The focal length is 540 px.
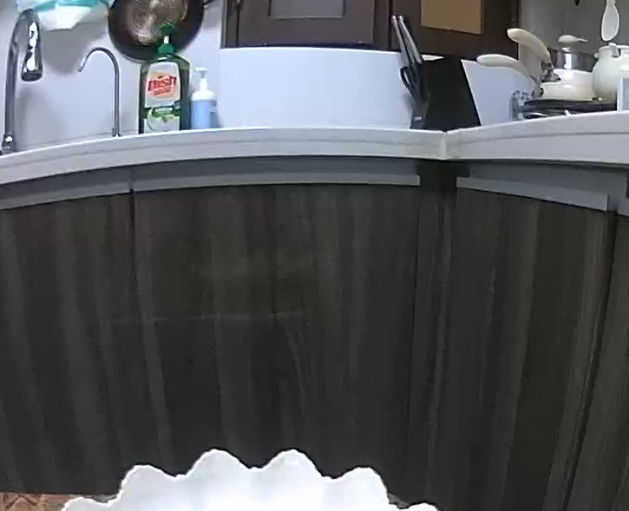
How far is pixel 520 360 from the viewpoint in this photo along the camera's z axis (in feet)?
1.68

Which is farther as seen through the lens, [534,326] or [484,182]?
[484,182]

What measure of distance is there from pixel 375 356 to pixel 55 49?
3.471 ft

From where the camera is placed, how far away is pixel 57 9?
107.2 cm

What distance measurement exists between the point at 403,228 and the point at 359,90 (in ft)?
2.00

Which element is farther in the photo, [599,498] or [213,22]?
[213,22]

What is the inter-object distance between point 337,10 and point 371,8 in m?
0.08

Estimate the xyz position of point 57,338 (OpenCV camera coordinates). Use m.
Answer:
(-0.382, 0.103, 0.724)

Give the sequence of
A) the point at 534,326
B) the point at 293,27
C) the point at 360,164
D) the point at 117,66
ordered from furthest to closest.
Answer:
the point at 293,27, the point at 117,66, the point at 360,164, the point at 534,326

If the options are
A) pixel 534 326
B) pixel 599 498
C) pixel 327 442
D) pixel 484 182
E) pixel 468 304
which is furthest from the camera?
pixel 327 442

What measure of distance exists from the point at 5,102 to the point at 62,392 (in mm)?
759

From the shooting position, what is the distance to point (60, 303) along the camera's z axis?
2.354 ft

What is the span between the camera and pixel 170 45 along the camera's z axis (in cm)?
113.7

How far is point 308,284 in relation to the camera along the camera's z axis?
0.75 m

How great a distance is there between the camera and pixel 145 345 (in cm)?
74.0

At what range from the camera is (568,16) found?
1.15 metres

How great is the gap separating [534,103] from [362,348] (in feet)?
2.55

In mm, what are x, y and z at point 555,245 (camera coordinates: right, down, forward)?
(215, -17, 450)

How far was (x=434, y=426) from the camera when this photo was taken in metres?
0.79

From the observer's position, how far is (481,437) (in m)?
0.60

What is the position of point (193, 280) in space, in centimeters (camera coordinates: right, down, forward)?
(-16.8, 3.0, 73.3)

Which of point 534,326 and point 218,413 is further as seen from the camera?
point 218,413

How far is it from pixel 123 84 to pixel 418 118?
0.68 metres
